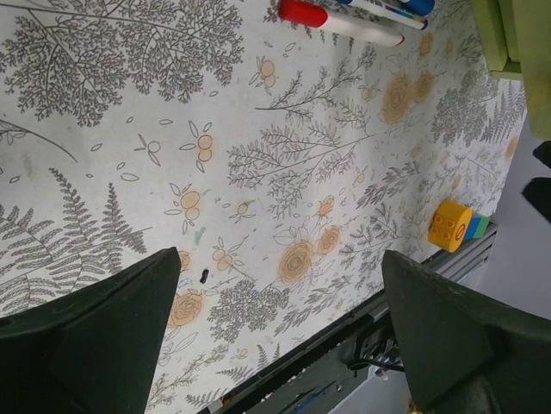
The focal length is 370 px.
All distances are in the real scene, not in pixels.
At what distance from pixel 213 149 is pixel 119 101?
6.2cm

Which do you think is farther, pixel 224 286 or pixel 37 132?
pixel 224 286

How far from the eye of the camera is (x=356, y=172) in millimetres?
334

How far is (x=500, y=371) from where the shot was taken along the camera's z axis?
0.07 metres

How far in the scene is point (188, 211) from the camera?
233 millimetres

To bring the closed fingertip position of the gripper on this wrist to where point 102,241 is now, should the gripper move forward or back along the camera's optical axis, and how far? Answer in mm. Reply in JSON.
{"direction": "forward", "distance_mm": 55}

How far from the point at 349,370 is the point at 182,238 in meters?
0.34

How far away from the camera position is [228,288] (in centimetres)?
28.2

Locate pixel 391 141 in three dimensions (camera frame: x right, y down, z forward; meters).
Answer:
(0.111, -0.063, 0.353)

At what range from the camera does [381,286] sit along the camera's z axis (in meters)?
0.46

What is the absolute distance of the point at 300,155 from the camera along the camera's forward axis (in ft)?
0.92

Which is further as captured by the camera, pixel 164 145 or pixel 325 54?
pixel 325 54

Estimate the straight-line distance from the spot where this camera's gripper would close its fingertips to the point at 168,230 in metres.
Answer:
0.10

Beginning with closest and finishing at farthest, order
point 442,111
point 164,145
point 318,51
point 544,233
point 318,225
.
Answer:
point 164,145, point 318,51, point 318,225, point 442,111, point 544,233

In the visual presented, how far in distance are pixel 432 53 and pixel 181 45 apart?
0.837 ft

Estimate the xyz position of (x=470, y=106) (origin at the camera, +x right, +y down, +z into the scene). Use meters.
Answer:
(0.232, -0.119, 0.433)

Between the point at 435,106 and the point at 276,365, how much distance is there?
312 mm

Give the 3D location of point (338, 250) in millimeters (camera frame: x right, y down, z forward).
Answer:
(62, 43, 362)

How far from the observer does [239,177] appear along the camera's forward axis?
250 millimetres

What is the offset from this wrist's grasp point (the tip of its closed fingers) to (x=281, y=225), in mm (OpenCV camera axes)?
(4, -6, 146)

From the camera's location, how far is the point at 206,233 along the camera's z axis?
0.25 meters

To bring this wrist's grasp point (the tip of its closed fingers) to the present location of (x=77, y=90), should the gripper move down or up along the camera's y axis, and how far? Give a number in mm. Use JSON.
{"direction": "up", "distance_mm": 73}

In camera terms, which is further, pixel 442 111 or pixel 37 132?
pixel 442 111

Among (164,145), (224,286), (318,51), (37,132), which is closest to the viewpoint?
(37,132)

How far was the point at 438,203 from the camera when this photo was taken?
47.8cm

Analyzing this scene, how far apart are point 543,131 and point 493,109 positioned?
0.16 metres

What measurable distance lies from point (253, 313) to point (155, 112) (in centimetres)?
18.6
